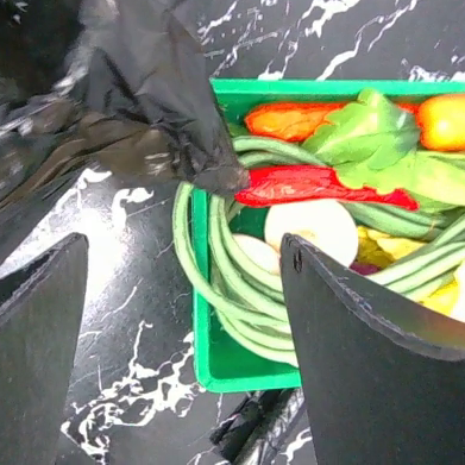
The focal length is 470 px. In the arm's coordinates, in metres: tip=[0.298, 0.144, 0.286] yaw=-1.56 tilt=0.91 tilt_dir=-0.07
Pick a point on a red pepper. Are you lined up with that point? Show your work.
Red pepper: at (280, 184)
Spot straight below the gripper: (156, 216)
Offset right in the picture ≈ 0.096 m
Offset up in the picture ≈ 0.026 m
Picture right, in the arm's axes = (cos(yaw), sin(yaw)) = (cos(-1.56), sin(-1.56)) = (0.011, -1.000)
Picture up, in the arm's axes = (-sin(yaw), cos(yaw)) = (1.000, 0.011)
Move = offset right × picture right + offset up × picture up = 0.096 × (0.011, -1.000) + 0.026 × (1.000, 0.011) = (0.027, -0.096) m
Target = tip + move = (0.298, 0.144) + (0.027, -0.096) = (0.325, 0.048) m
Length of the move = √(0.027² + (-0.096)²) = 0.100 m
Lined up (within 0.02 m)? 0.100 ≥ 0.02, so no
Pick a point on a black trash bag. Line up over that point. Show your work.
Black trash bag: at (2, 42)
Spot straight below the gripper: (156, 216)
Offset right in the picture ≈ -0.102 m
Offset up in the picture ≈ 0.115 m
Picture right, in the arm's axes = (cos(yaw), sin(yaw)) = (cos(-1.56), sin(-1.56)) = (0.011, -1.000)
Picture up, in the arm's axes = (-sin(yaw), cos(yaw)) = (1.000, 0.011)
Move = offset right × picture right + offset up × picture up = -0.102 × (0.011, -1.000) + 0.115 × (1.000, 0.011) = (0.114, 0.103) m
Target = tip + move = (0.298, 0.144) + (0.114, 0.103) = (0.412, 0.247) m
Length of the move = √(0.114² + 0.103²) = 0.154 m
Lined up to begin with (within 0.02 m)? 0.154 ≥ 0.02, so no
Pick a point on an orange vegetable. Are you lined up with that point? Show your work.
Orange vegetable: at (454, 120)
Spot straight below the gripper: (156, 216)
Offset right in the picture ≈ 0.235 m
Offset up in the picture ≈ 0.076 m
Picture right, in the arm's axes = (cos(yaw), sin(yaw)) = (cos(-1.56), sin(-1.56)) = (0.011, -1.000)
Picture up, in the arm's axes = (-sin(yaw), cos(yaw)) = (1.000, 0.011)
Move = offset right × picture right + offset up × picture up = 0.235 × (0.011, -1.000) + 0.076 × (1.000, 0.011) = (0.079, -0.234) m
Target = tip + move = (0.298, 0.144) + (0.079, -0.234) = (0.377, -0.090) m
Length of the move = √(0.079² + (-0.234)²) = 0.247 m
Lined up (within 0.02 m)? 0.247 ≥ 0.02, so no
